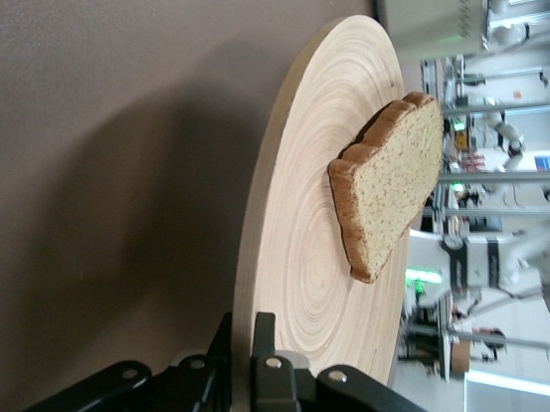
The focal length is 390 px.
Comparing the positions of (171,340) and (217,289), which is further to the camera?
(217,289)

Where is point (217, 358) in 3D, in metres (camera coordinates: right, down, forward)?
(-0.019, 0.049, 0.123)

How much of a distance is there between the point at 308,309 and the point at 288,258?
0.049 m

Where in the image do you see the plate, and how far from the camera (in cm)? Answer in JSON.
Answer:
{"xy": [297, 241], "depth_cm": 21.9}

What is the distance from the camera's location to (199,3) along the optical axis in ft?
0.789

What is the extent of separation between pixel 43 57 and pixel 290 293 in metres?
0.163

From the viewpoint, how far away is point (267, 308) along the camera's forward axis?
0.621ft

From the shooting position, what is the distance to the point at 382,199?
0.281 m

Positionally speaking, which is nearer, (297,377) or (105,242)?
(297,377)

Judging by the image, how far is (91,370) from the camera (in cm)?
17.5

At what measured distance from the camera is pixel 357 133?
0.267 metres

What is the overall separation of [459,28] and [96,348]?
70.9 centimetres

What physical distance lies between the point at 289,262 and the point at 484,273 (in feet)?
2.598

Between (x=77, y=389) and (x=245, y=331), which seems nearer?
(x=77, y=389)

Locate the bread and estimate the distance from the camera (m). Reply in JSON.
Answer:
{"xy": [388, 185], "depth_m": 0.283}

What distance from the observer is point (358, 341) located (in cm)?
32.0

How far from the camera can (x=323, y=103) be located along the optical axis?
21.7 cm

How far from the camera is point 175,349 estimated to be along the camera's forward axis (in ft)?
0.730

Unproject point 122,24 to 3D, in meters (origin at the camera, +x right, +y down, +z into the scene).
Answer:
(-0.076, -0.090, 0.189)
